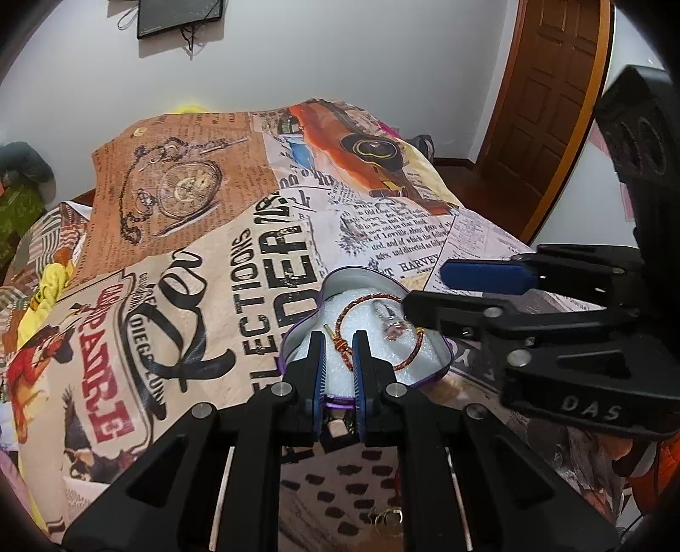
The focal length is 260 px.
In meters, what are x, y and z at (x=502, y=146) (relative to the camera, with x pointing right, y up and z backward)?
(1.218, 0.957, -1.521)

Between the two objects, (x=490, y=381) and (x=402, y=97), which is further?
(x=402, y=97)

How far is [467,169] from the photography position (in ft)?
6.30

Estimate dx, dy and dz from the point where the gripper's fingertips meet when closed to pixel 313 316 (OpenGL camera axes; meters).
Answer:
(-0.016, 0.008, -0.026)

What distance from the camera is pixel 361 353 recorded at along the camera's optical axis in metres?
0.10

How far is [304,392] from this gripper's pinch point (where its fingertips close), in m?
0.05

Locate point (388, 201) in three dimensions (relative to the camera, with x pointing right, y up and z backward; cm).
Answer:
(5.8, 8.8, -30.6)

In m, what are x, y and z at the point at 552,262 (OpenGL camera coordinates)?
(0.115, 0.006, -0.107)

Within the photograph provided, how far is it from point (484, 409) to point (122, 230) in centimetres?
51.2

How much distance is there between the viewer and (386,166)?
21.96 inches

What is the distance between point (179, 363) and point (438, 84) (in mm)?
1885

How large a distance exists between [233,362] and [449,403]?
14.3 cm

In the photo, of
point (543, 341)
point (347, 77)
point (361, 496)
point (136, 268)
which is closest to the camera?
point (543, 341)

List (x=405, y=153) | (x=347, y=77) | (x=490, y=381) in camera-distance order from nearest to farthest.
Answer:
1. (x=490, y=381)
2. (x=405, y=153)
3. (x=347, y=77)

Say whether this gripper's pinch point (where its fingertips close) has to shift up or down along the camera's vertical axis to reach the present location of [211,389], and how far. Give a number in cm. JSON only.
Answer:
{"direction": "down", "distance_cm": 3.7}

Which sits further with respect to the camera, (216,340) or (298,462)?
(216,340)

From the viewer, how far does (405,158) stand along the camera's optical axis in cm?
57.9

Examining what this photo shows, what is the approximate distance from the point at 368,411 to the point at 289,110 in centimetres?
76.2

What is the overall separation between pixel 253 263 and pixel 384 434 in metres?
0.17

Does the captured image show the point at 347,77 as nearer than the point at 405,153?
No

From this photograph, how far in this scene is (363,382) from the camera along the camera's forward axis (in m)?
0.09

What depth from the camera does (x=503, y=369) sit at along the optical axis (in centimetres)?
6.2

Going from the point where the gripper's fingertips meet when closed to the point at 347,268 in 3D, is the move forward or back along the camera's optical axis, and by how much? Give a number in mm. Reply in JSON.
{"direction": "forward", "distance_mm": 55}

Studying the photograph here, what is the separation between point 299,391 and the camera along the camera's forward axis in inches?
3.21

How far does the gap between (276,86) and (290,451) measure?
1403mm

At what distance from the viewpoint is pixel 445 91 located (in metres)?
1.34

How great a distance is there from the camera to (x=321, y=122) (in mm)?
592
